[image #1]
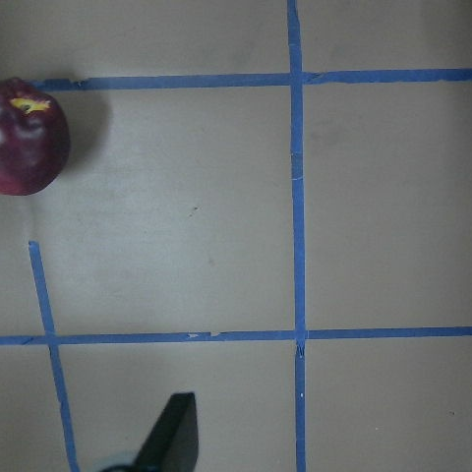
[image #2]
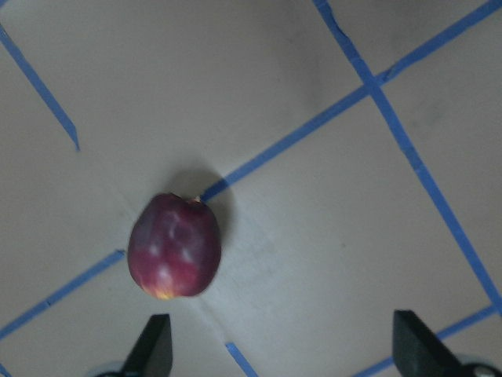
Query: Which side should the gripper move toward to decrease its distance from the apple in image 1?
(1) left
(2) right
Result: (1)
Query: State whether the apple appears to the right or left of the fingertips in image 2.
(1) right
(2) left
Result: (2)
